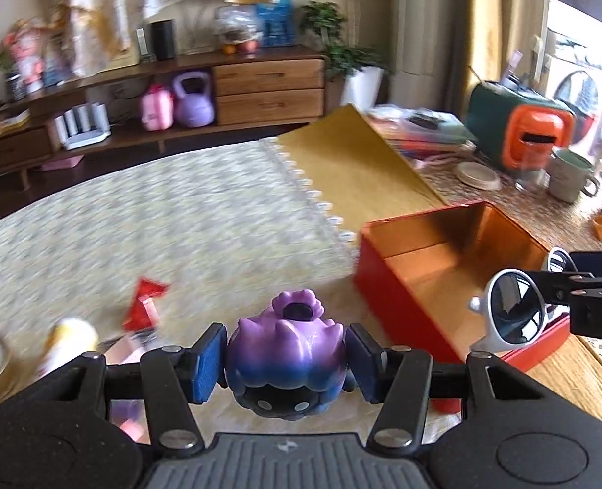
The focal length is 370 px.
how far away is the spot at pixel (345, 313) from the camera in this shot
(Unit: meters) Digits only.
0.3

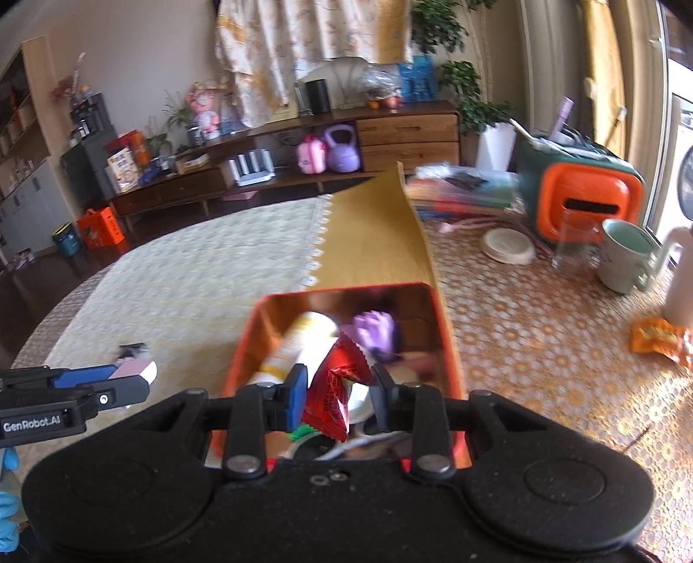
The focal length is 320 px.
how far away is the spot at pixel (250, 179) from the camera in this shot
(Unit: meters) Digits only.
1.9

